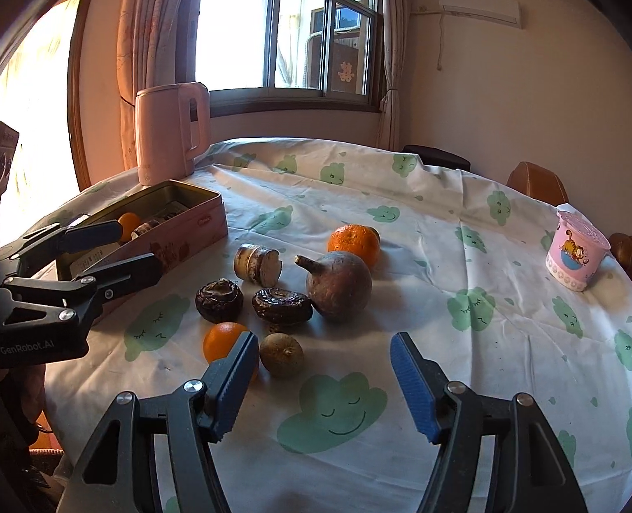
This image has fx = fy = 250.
Q1. Would the point at 337,412 be farther from the viewpoint than the point at 144,100?
A1. No

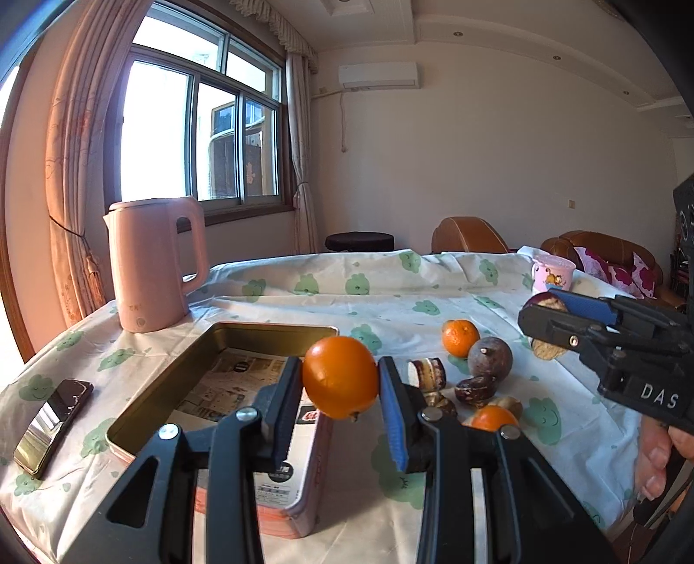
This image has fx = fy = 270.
Q2. Would the point at 322,397 be farther from the viewpoint than the point at 418,75?
A2. No

